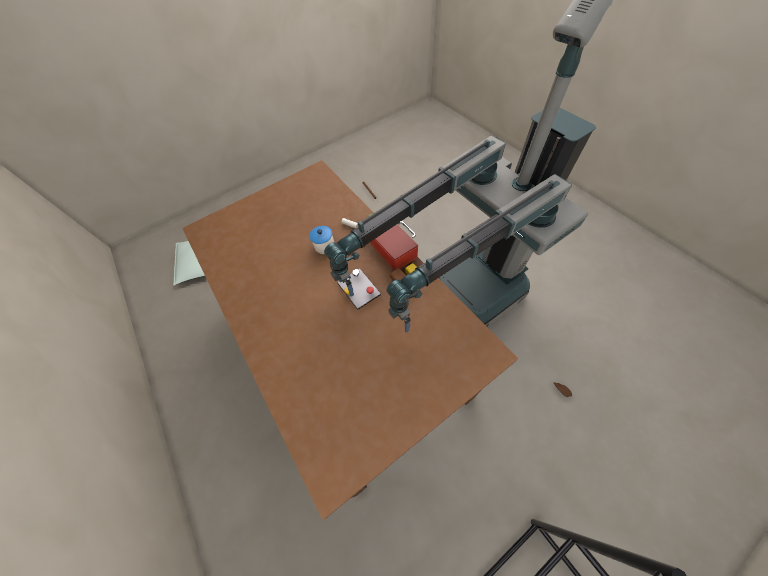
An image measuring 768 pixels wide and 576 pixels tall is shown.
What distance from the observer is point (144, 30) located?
6.560ft

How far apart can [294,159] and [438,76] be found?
1.85 metres

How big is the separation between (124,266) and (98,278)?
1.270ft

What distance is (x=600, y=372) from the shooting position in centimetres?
195.4

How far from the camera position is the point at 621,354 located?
2003 mm

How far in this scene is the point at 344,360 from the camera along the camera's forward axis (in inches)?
50.21

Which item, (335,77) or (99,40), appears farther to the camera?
(335,77)

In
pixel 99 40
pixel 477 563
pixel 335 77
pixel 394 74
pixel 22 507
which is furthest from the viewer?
pixel 394 74

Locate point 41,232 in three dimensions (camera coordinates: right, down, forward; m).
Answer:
(-2.208, -0.358, 2.004)

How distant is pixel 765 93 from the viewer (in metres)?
1.65

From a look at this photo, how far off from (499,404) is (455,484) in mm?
519

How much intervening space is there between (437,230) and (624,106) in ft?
5.04

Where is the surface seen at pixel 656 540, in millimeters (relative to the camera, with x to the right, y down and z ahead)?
(1339, 1241, 1528)

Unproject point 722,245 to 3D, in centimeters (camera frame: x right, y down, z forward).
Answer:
(233.8, -29.4, 214.7)

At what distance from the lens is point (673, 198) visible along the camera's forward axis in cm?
223.8

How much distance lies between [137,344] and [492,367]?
8.049ft

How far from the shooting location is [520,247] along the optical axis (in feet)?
5.77

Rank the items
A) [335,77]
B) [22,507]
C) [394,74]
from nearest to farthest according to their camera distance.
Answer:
[22,507] → [335,77] → [394,74]

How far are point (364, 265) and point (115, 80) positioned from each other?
2199 millimetres

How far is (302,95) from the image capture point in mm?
2849

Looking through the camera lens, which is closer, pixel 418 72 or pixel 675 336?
pixel 675 336

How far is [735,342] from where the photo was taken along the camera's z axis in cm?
199.5
